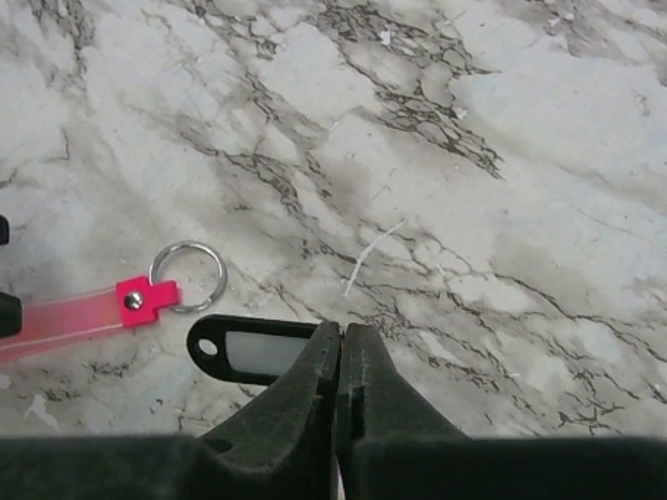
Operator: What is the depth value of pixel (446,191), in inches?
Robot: 9.9 inches
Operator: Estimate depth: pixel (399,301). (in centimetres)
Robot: 23.5 centimetres
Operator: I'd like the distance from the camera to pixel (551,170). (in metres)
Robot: 0.254 metres
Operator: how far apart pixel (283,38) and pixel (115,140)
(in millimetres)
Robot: 93 millimetres
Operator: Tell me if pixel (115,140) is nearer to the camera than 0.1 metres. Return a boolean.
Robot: false
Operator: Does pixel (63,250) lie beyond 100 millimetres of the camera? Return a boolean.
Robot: true
